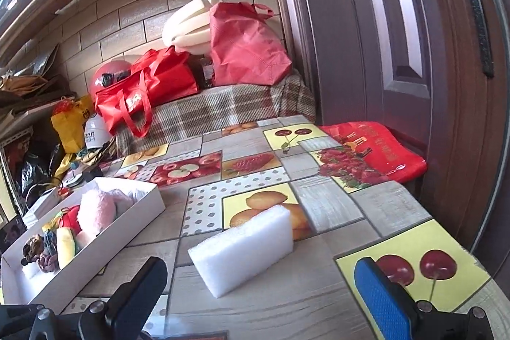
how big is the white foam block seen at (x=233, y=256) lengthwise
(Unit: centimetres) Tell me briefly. The estimate for the length of the white foam block seen at (x=233, y=256) is 8.7 centimetres.
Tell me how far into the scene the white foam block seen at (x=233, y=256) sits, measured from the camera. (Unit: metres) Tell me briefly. The camera is separated from the white foam block seen at (x=233, y=256) by 0.169 metres.
